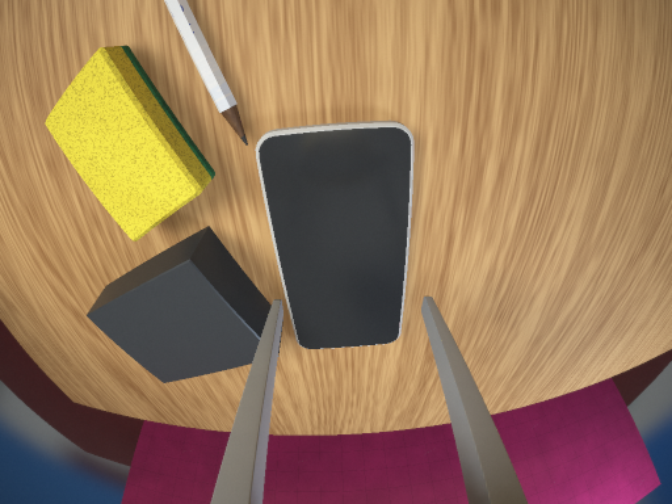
Is the phone @ (340,227) nearer than 0.1 m to the camera or not? Answer: no
How far is the box @ (185,311) located from the pencil @ (206,63), in m? Answer: 0.133 m
How far back from the lens is the box @ (185,311), in m? Answer: 0.165 m
Estimate how far the phone @ (340,227) lies from the surface at (563,26) in the physical scene. [m] Answer: 0.173 m
